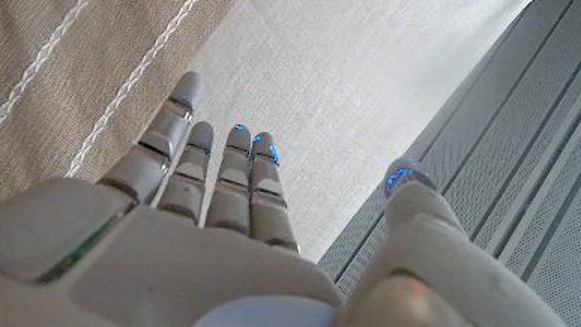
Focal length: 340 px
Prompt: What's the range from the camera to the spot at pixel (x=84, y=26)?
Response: 415 mm from the camera.

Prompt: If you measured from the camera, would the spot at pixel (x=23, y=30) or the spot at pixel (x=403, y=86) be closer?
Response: It looks like the spot at pixel (x=23, y=30) is nearer.

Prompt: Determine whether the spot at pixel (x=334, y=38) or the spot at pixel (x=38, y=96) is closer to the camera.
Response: The nearer one is the spot at pixel (x=38, y=96).

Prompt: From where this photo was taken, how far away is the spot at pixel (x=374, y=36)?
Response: Looks like 658 mm.

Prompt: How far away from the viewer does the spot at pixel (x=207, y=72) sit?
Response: The depth is 513 mm.

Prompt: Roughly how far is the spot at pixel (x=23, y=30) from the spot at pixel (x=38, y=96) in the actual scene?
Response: It comes to 75 mm.

